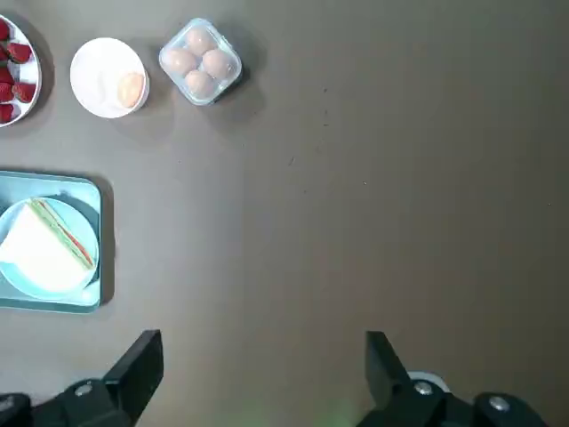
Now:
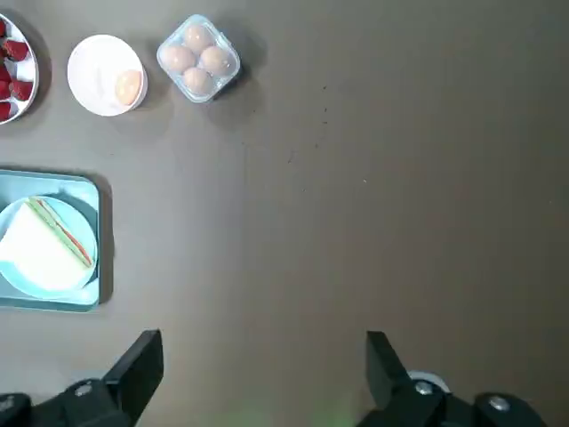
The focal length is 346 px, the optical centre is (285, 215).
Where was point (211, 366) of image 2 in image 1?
[211, 367]
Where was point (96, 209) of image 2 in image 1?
[98, 210]
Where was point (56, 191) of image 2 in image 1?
[58, 193]
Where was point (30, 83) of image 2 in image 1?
[33, 85]
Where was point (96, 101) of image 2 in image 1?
[98, 104]
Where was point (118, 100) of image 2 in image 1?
[120, 103]
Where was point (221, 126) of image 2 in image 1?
[223, 129]
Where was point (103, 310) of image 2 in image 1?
[104, 310]
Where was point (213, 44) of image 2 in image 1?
[215, 48]
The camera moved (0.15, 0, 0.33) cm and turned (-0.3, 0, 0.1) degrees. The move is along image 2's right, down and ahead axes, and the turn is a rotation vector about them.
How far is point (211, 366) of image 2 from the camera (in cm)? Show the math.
In image 1: (211, 367)
Lens distortion: small
Without the rotation = (211, 367) rotated by (0.3, 0, -0.1) degrees = (211, 365)
Disparity in y = 365 − 366 = -1 px, too small to triangulate
Depth ≈ 65.4 cm
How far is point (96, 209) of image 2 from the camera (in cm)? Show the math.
In image 1: (98, 210)
Lens distortion: small
Without the rotation = (98, 210) rotated by (0.3, 0, -0.1) degrees = (98, 209)
Disparity in x = 98 − 96 = 2 px, too small to triangulate
Depth ≈ 60.3 cm
